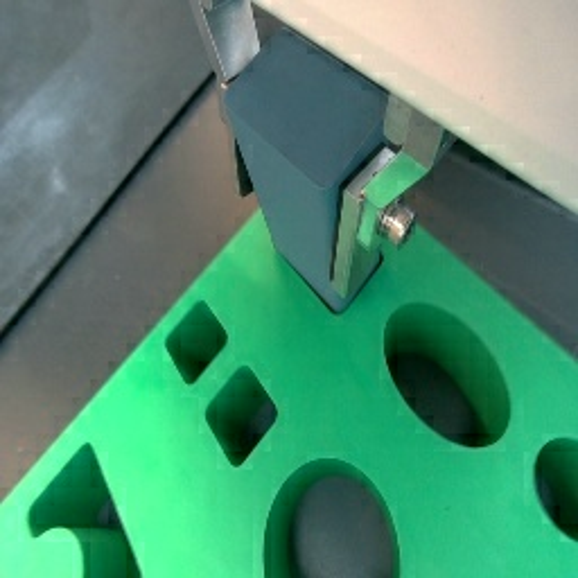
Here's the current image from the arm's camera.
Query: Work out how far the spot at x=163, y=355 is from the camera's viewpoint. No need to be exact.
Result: The spot at x=163, y=355 sits about 18 cm away.
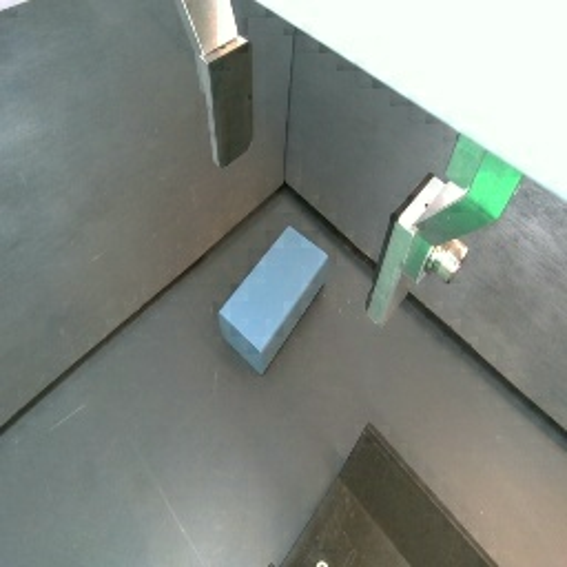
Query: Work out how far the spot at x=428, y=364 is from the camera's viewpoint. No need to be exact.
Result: The spot at x=428, y=364 sits about 31 cm away.
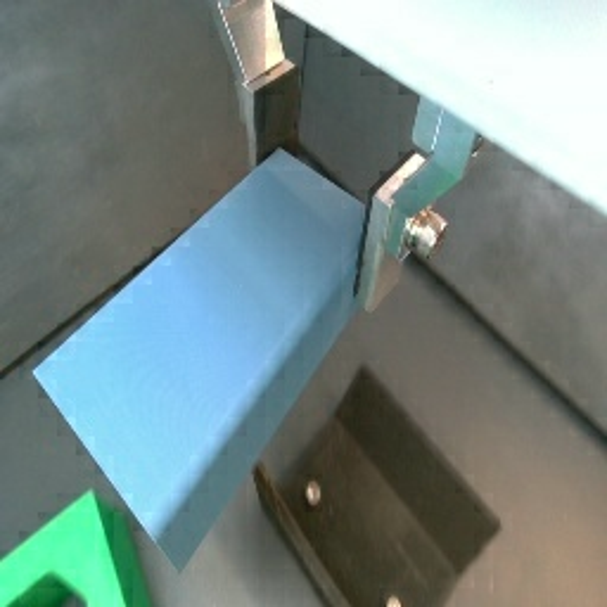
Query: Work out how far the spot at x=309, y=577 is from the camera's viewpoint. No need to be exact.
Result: The spot at x=309, y=577 sits about 25 cm away.
